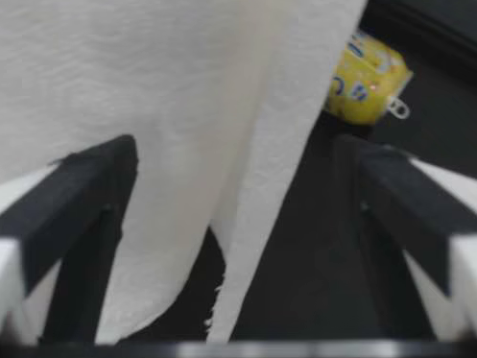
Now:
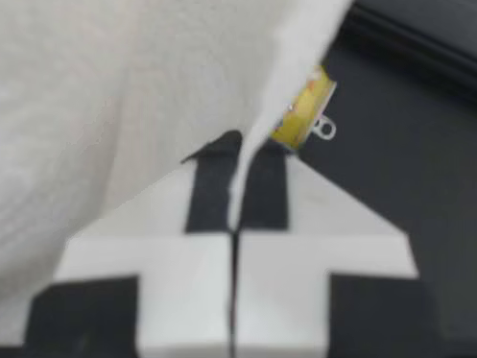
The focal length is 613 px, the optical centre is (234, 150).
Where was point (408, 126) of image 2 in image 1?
[468, 119]
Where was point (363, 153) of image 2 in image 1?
[426, 134]
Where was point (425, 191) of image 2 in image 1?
out of view
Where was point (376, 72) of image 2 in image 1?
[443, 74]
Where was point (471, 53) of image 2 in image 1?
out of view
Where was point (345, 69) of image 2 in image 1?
[416, 69]
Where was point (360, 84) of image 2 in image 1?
[428, 82]
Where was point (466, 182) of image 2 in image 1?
out of view
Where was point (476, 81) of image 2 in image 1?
out of view
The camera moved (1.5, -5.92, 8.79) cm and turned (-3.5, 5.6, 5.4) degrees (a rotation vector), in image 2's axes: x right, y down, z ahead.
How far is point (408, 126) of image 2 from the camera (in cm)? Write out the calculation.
Match in image 1: (468, 119)
Lens distortion: small
Without the rotation = (468, 119) rotated by (3.5, -5.6, -5.4) degrees = (397, 64)
Shift in y = 64 - 126 = -62 px
Pixels from centre = 64 - 150 = -86 px
Depth = (focal length * move down - pixels from centre * move ahead) / shift = (613 * (-5.92) - (-86) * 8.79) / (-62) = (-3628.96 - (-755.94)) / (-62) = -2873.02 / (-62) = 46.3 cm
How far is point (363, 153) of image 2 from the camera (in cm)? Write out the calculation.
Match in image 1: (426, 134)
Lens distortion: small
Without the rotation = (426, 134) rotated by (3.5, -5.6, -5.4) degrees = (359, 82)
Shift in y = 82 - 153 = -71 px
Pixels from centre = 82 - 150 = -68 px
Depth = (focal length * move down - pixels from centre * move ahead) / shift = (613 * (-5.92) - (-68) * 8.79) / (-71) = (-3628.96 - (-597.72)) / (-71) = -3031.24 / (-71) = 42.7 cm
